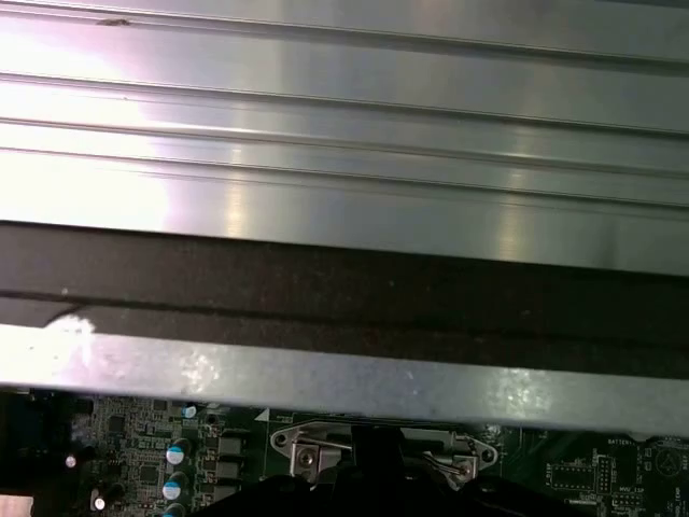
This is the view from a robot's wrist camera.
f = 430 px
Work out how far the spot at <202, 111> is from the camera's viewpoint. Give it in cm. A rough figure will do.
Approx. 22cm
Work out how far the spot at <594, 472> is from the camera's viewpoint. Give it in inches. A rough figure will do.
Approx. 8in
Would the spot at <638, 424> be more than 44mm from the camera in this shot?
Yep
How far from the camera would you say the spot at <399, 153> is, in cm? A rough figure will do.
Approx. 22cm
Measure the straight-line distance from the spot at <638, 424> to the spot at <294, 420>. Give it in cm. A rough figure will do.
Approx. 13cm
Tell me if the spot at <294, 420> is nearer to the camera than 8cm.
Nope
